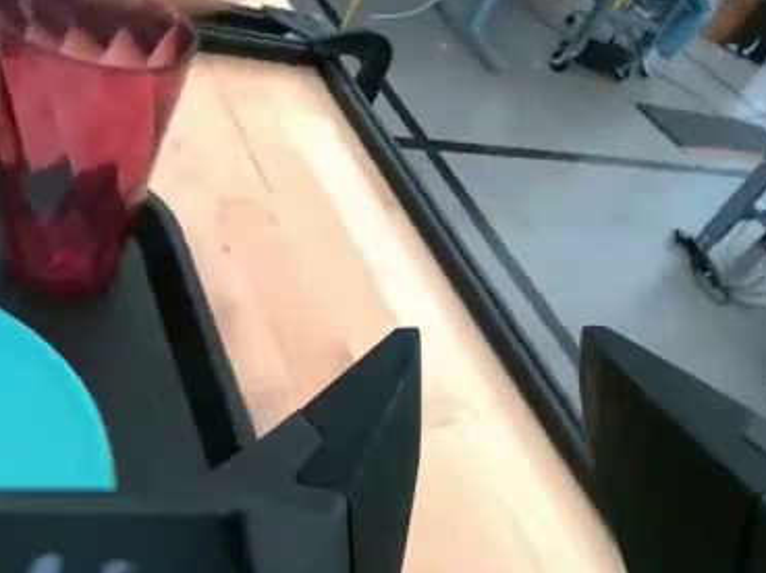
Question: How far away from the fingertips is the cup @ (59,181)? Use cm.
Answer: My estimate: 28.1 cm.

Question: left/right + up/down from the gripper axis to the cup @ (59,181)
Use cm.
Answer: Shift 18.7 cm left and 3.0 cm down.

